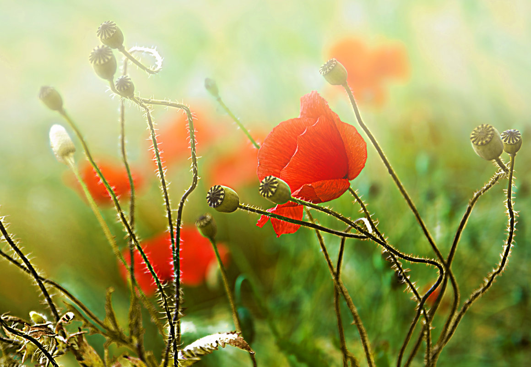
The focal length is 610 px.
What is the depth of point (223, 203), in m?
0.257
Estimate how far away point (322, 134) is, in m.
0.297
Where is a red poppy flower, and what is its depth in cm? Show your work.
Position in the image: (311, 157)
Endpoints: (274, 231), (335, 113)
Size in the image = √((335 - 274)² + (231 - 113)²) = 133 px
Actual size ≈ 6.5 cm
Distance = focal length × actual size / size in the image = 610 × 6.5 / 133 = 29.8 cm
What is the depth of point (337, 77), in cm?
27.6
